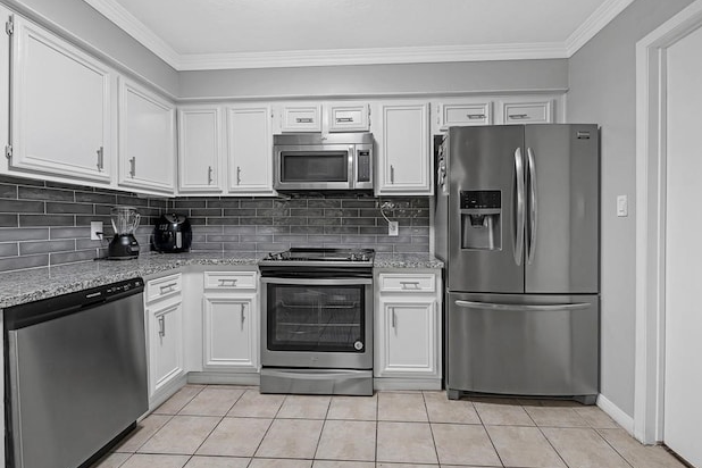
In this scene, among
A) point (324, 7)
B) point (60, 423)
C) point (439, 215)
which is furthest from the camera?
point (439, 215)

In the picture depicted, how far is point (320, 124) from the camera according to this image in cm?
317

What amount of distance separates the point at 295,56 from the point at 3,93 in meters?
1.85

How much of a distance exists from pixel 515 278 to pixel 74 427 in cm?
239

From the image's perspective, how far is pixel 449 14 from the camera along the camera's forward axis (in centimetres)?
252

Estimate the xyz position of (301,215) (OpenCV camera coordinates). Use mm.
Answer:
(-419, -158, 3498)

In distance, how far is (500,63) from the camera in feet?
9.86

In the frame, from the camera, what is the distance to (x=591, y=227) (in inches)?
98.6

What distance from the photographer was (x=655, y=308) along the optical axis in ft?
6.87

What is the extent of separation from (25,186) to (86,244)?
1.74 feet

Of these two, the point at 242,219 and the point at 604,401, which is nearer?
the point at 604,401

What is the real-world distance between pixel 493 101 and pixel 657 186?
1.35 meters

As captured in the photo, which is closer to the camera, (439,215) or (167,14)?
(167,14)

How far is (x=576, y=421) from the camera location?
7.74 feet

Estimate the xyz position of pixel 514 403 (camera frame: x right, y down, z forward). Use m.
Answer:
(1.04, 1.08, 2.62)

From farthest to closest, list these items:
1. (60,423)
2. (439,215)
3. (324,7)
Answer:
1. (439,215)
2. (324,7)
3. (60,423)

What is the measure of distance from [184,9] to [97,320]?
6.06 feet

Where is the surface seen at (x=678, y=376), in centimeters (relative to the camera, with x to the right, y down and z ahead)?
(160, 70, 200)

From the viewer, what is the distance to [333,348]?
2802 mm

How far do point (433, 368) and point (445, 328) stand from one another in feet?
0.93

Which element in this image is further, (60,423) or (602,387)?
(602,387)

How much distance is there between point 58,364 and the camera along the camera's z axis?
1.67m

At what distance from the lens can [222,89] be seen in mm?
3170
